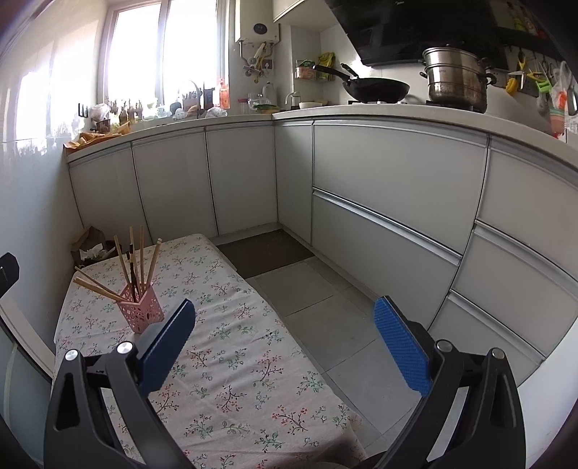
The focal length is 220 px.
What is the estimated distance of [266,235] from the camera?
148.2 centimetres

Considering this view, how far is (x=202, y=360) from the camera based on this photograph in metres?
0.365

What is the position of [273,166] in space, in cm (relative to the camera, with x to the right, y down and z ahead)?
(-7.4, -44.1, 130.3)

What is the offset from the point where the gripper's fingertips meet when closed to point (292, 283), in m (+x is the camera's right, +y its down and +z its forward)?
(0.030, 0.178, 0.933)

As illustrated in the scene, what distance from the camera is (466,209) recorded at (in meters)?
0.427

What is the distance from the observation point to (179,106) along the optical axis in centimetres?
130.6

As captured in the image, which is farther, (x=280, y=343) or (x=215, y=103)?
(x=215, y=103)

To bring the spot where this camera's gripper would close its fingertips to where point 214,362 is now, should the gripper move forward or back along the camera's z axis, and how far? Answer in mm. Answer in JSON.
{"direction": "forward", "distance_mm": 234}

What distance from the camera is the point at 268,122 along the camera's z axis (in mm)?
1169

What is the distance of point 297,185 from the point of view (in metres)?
1.150

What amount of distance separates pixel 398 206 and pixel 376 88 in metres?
0.568

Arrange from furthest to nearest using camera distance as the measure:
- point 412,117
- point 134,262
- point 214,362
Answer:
1. point 412,117
2. point 134,262
3. point 214,362

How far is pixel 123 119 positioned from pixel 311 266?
5.505 ft

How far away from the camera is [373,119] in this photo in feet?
2.000

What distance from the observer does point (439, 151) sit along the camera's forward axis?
0.451 meters

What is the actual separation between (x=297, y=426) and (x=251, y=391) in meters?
0.100

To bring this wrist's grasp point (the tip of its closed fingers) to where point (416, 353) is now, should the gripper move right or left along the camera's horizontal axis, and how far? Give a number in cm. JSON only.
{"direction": "right", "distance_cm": 4.9}

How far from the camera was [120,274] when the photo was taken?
594 mm

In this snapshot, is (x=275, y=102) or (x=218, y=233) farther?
(x=275, y=102)

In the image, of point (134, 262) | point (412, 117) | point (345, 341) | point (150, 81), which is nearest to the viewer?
point (134, 262)

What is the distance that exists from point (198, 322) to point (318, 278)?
724 millimetres

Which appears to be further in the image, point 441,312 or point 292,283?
point 292,283

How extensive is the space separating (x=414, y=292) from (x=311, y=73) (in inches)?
59.89

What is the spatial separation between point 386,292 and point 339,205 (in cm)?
39.7

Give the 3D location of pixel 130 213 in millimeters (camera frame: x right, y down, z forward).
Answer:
(-834, -137, 986)

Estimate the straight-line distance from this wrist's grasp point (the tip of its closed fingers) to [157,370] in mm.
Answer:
83

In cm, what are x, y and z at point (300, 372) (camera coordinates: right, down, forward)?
(2.6, 23.5, 34.4)
